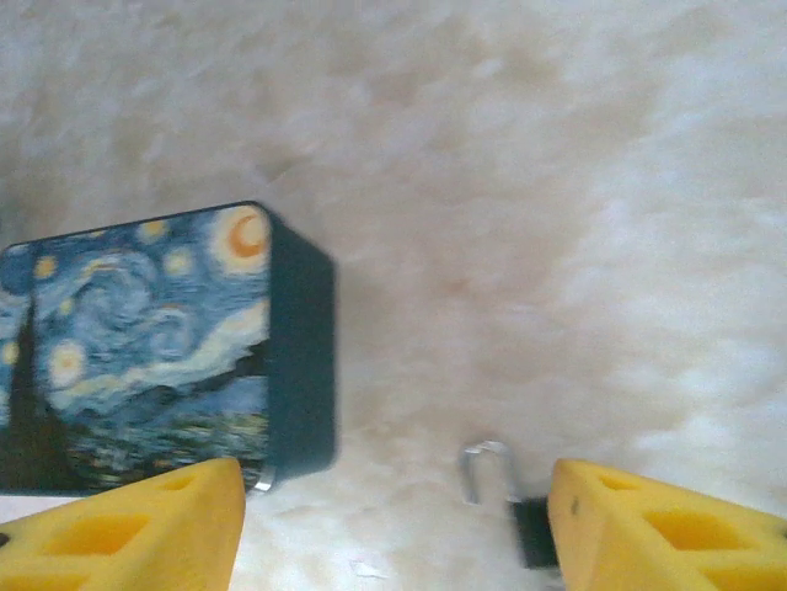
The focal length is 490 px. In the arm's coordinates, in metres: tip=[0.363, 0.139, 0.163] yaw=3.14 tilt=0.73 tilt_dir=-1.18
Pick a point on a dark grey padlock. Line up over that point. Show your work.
Dark grey padlock: at (531, 517)
Spot straight below the gripper: (498, 435)
Error right in the image ≈ 0.014 m
Error up in the image ≈ -0.036 m
Image right, in the arm's axes = (cos(yaw), sin(yaw)) = (cos(3.14), sin(3.14)) = (-1.000, 0.002)
Image up, in the arm's axes = (-sin(yaw), cos(yaw)) = (-0.002, -1.000)
Move = error right · image right + error up · image up = 0.014 · (-1.000, 0.002) + (-0.036) · (-0.002, -1.000) = (-0.014, 0.036) m
Goal = tip + move = (0.363, 0.139) + (-0.014, 0.036) = (0.349, 0.175) m
Distance to move = √((-0.014)² + 0.036²) = 0.039 m
Lined up already (within 0.02 m)? 0.039 ≥ 0.02, so no
